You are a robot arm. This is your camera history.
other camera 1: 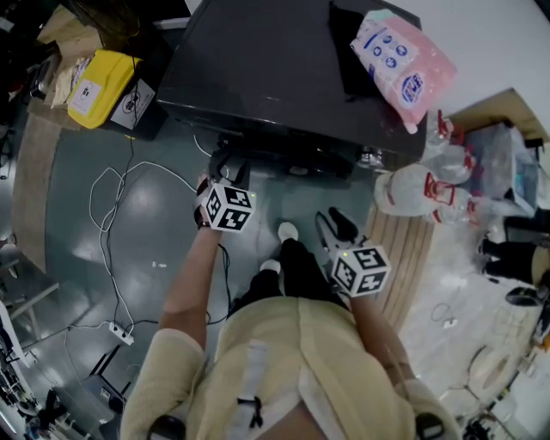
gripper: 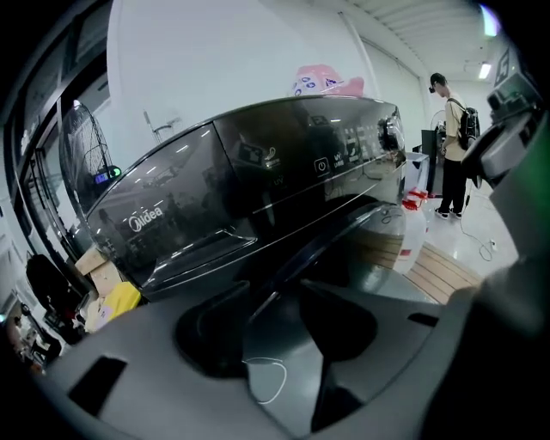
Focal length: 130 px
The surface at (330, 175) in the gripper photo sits 13.9cm from the camera.
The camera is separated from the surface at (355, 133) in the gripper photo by 13.2cm.
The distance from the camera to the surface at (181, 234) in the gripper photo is 11.3cm.
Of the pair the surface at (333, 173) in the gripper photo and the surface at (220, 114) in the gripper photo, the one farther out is the surface at (333, 173) in the gripper photo.
